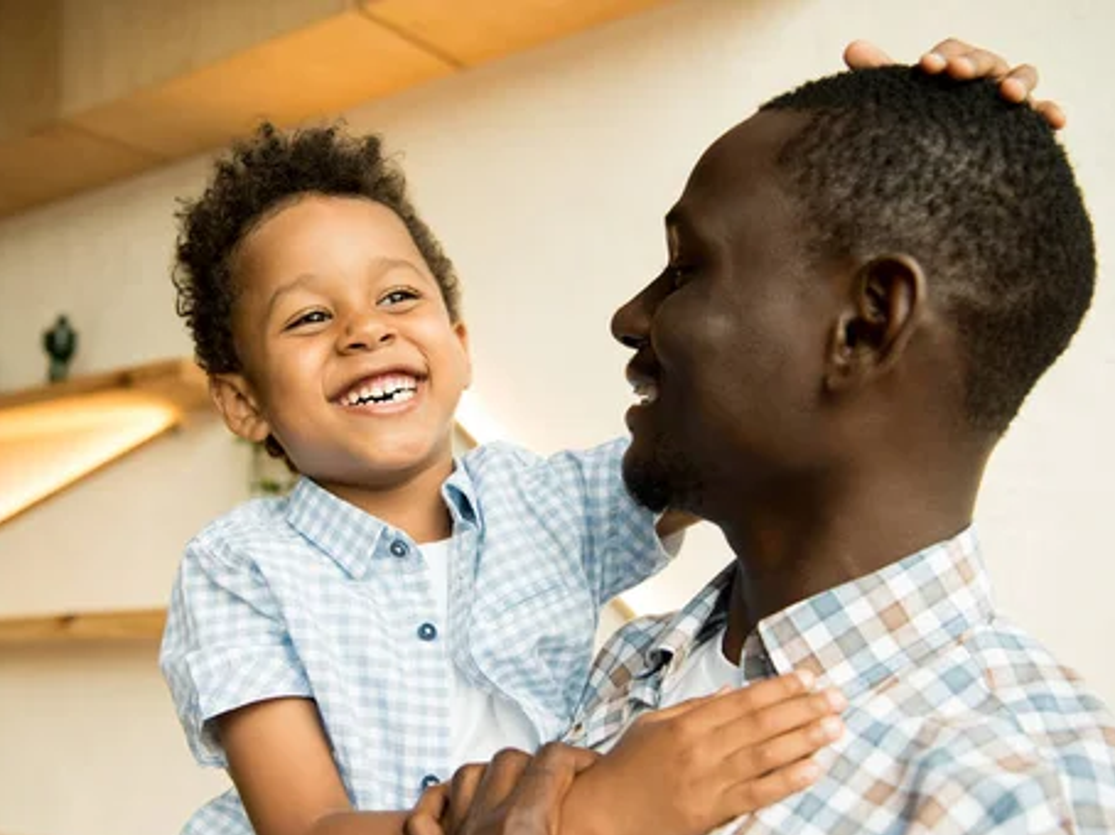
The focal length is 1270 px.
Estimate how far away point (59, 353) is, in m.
3.727
